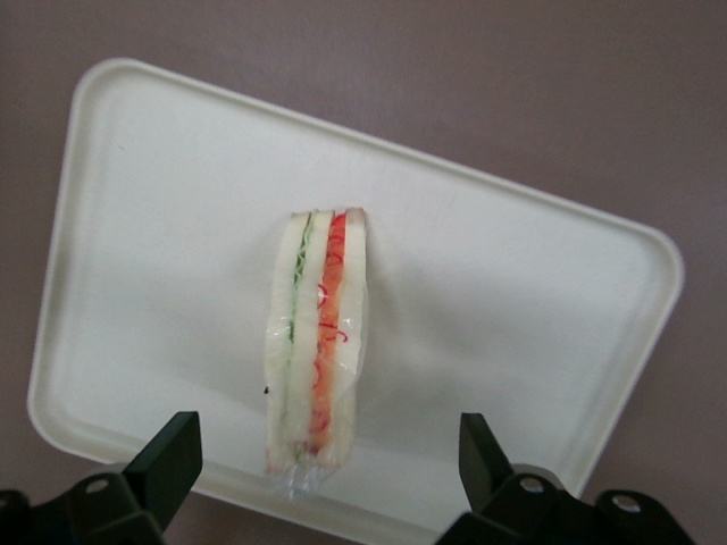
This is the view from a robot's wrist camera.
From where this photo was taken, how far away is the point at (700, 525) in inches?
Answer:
12.0
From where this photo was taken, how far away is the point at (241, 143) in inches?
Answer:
10.6
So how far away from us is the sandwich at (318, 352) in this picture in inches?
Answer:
8.4
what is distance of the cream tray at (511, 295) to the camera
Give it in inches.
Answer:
11.0
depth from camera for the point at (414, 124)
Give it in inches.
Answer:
10.3
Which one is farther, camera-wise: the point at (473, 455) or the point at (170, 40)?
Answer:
point at (170, 40)
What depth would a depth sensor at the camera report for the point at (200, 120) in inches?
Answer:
10.5
